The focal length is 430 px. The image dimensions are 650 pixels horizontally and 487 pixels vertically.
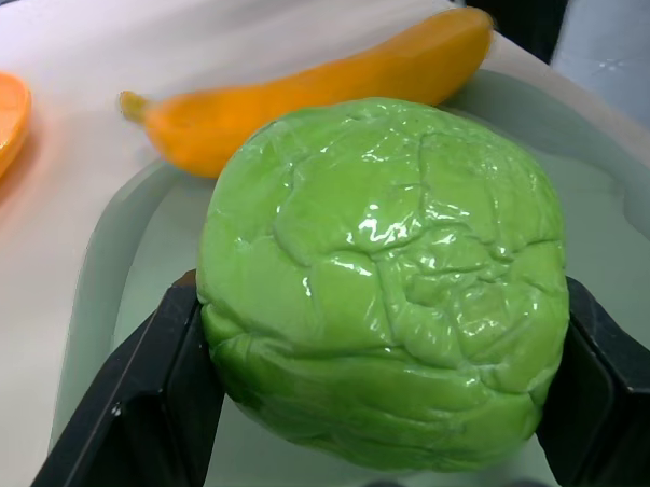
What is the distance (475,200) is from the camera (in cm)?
6.5

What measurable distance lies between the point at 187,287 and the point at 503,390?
0.056 metres

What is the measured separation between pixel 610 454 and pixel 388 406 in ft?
0.114

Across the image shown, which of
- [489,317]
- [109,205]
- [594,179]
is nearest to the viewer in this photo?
[489,317]

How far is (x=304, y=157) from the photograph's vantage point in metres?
0.070

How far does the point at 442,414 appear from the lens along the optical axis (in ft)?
0.196

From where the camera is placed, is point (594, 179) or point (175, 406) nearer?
point (175, 406)

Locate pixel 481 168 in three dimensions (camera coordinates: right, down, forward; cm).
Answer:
(2.5, -1.2, 6.9)

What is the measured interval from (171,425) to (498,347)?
48mm

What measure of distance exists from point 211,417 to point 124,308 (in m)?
0.086

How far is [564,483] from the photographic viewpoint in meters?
0.068

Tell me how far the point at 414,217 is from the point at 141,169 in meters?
0.173

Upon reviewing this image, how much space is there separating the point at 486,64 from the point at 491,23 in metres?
0.036

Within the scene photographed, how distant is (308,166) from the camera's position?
2.72 inches

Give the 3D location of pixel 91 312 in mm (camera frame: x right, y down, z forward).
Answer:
(-81, 24, 146)

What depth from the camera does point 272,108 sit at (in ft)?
0.521

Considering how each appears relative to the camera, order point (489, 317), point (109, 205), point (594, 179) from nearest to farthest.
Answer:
1. point (489, 317)
2. point (594, 179)
3. point (109, 205)

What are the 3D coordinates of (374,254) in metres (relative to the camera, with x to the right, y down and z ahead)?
(0.007, 0.002, 0.061)

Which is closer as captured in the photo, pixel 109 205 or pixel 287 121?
pixel 287 121

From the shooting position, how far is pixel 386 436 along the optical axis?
0.063 metres

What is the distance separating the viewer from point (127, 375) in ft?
0.201

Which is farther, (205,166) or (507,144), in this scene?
(205,166)

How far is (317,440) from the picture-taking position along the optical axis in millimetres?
71
